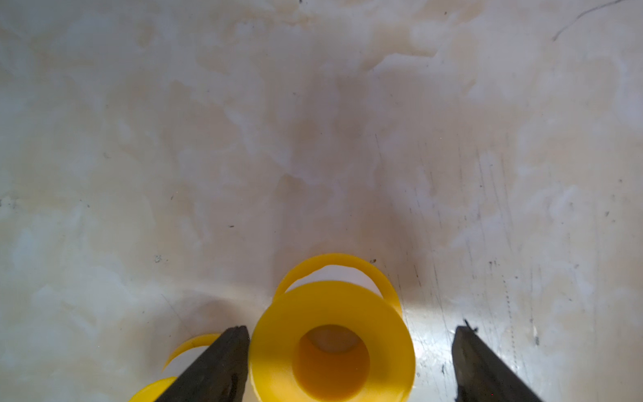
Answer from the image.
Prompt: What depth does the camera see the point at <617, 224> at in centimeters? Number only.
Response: 9.8

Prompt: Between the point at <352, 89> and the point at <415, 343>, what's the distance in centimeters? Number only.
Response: 10.1

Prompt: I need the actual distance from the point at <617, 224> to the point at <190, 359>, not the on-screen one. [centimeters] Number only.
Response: 17.7

